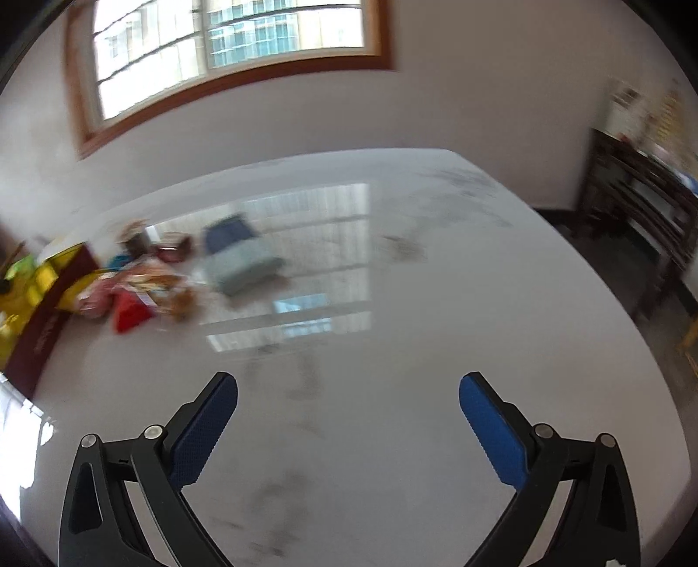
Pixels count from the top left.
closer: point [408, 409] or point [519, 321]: point [408, 409]
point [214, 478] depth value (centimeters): 10
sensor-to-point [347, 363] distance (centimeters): 16
